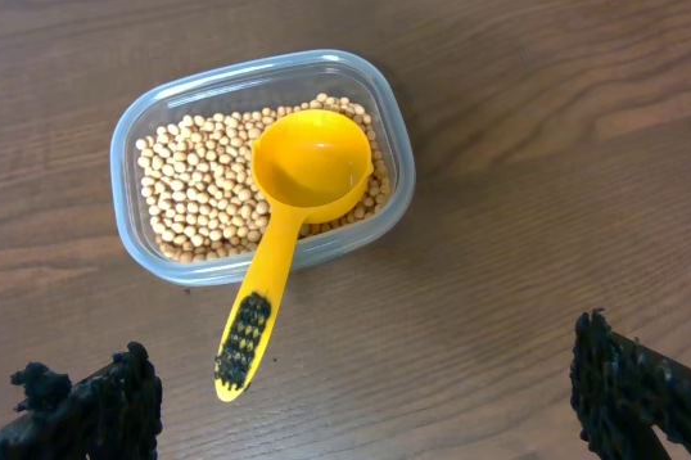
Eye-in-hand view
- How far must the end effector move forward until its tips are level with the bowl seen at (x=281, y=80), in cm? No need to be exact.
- around 19 cm
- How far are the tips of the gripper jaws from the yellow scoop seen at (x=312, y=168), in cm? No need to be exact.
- around 17 cm
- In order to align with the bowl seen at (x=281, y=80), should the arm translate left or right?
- left
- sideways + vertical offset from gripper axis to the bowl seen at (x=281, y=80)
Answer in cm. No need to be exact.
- left 4 cm, up 5 cm
